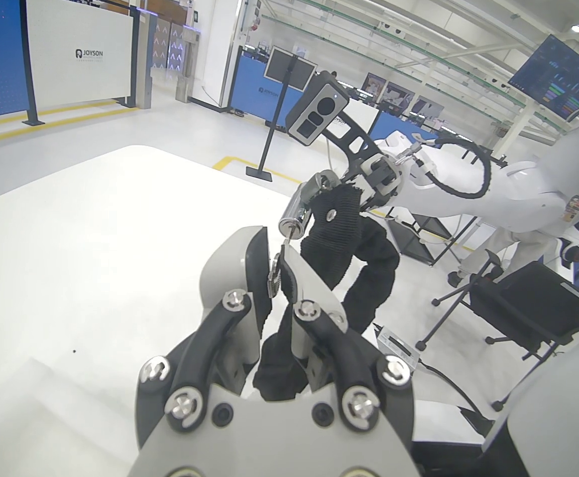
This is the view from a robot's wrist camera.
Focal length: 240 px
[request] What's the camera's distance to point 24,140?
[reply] about 172.7 centimetres
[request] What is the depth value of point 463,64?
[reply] about 447.5 centimetres
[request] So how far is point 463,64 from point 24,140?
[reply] about 658.4 centimetres
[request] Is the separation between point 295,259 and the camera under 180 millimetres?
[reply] yes
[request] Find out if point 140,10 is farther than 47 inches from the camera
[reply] yes
